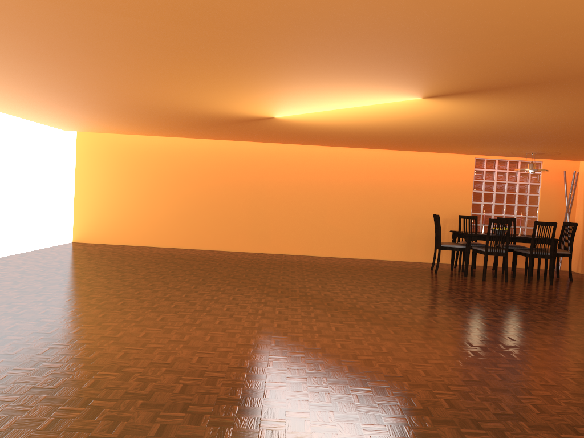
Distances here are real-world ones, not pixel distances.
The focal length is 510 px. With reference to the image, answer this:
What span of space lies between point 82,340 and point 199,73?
1844 mm

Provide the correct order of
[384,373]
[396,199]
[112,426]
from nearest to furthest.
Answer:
[112,426] → [384,373] → [396,199]

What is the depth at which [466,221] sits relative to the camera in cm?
758

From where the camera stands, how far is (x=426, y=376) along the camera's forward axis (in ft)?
9.06

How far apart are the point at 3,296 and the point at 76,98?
1850 mm

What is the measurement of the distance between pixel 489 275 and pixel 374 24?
561cm

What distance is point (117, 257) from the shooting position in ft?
21.8

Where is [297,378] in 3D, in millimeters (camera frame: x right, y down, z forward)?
(31, 824, 2613)

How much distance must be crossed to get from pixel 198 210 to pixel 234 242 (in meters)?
0.77

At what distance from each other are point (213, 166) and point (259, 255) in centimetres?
160

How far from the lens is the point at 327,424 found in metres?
2.11

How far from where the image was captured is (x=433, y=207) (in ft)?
26.5

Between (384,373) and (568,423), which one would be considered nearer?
(568,423)

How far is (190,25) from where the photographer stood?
2395 millimetres

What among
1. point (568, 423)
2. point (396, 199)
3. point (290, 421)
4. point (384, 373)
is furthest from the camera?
point (396, 199)

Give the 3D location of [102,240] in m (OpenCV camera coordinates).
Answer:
(-3.03, 0.35, 8.07)

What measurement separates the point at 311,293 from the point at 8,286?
2731mm

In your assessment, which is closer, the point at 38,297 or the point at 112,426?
the point at 112,426

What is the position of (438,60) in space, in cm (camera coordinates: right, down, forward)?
(79, -86, 273)

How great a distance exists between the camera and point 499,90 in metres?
3.36

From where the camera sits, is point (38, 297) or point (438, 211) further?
point (438, 211)

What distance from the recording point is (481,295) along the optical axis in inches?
213

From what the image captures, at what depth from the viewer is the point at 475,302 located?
4970 mm
